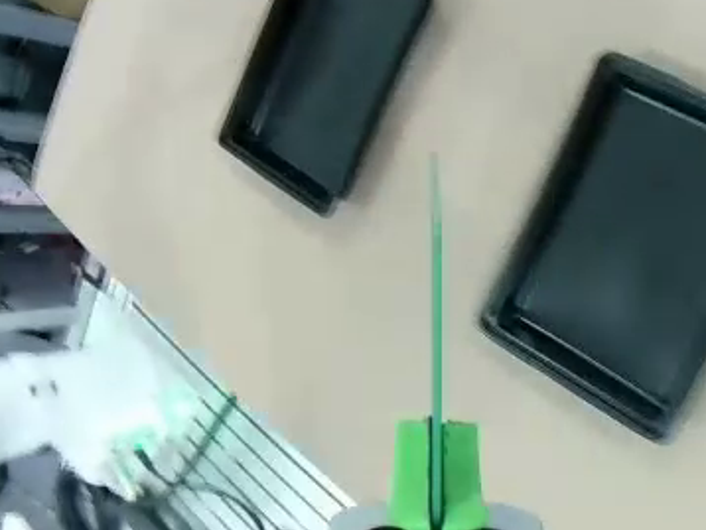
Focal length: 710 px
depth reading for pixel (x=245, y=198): 593 mm
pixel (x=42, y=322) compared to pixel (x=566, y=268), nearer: Pixel (x=566, y=268)
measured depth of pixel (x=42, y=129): 1783 mm
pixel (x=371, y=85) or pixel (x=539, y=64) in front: Pixel (x=539, y=64)
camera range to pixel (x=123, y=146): 698 mm
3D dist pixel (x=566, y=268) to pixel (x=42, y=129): 1716 mm
